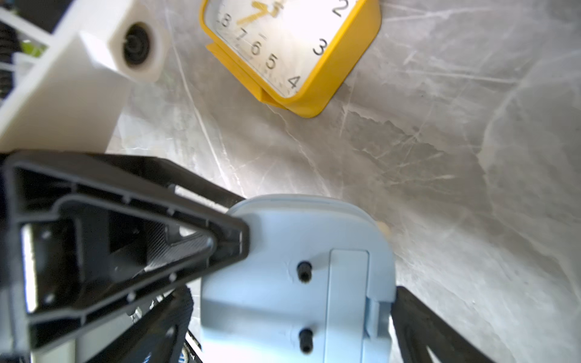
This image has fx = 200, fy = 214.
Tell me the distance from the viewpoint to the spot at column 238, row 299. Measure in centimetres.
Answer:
9.0
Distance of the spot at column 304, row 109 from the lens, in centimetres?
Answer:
16.7
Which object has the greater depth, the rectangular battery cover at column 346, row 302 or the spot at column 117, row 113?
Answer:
spot at column 117, row 113
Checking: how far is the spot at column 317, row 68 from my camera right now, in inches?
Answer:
5.6
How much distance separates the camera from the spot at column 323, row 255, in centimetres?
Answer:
8.6
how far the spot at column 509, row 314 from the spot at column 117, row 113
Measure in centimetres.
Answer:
26.5
